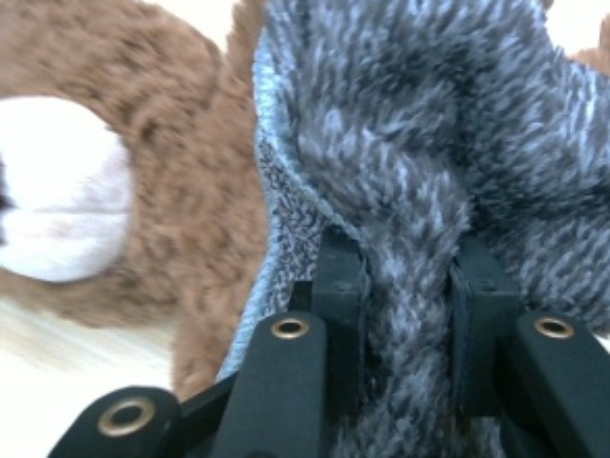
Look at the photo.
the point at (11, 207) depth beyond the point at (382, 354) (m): 0.109
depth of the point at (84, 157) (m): 0.189
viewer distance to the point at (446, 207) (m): 0.082
